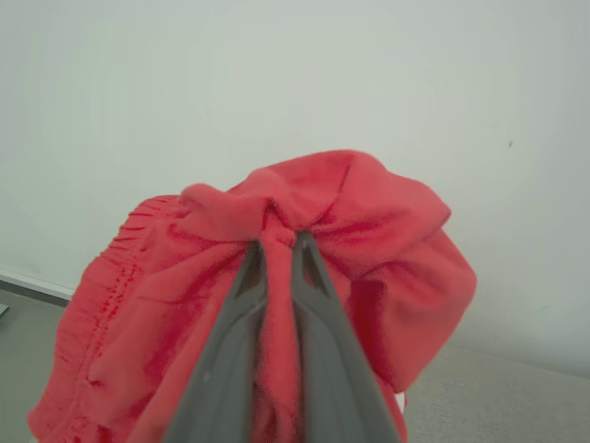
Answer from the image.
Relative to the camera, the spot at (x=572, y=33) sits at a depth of 41 cm.
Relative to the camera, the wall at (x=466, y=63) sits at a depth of 44 cm.
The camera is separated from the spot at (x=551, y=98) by 45 cm.
